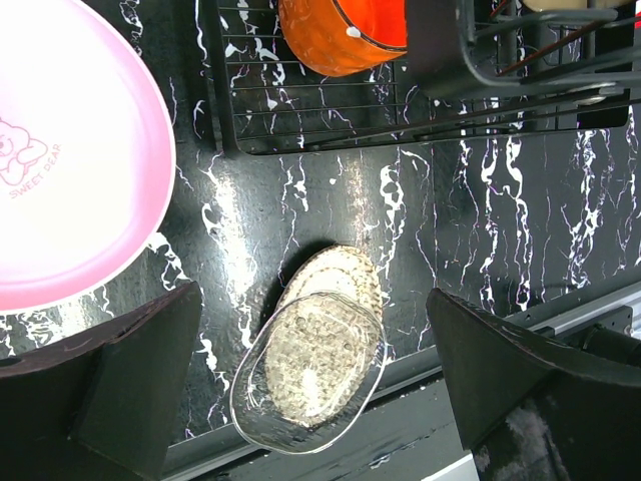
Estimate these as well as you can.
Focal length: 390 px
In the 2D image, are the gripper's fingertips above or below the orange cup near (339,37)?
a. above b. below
b

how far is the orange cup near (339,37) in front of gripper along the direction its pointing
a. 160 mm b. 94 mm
a

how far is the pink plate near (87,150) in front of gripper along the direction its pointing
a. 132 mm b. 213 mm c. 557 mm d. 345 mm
a

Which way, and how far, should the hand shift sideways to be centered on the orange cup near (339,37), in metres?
Right: 0.011 m.

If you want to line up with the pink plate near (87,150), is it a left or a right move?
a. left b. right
a

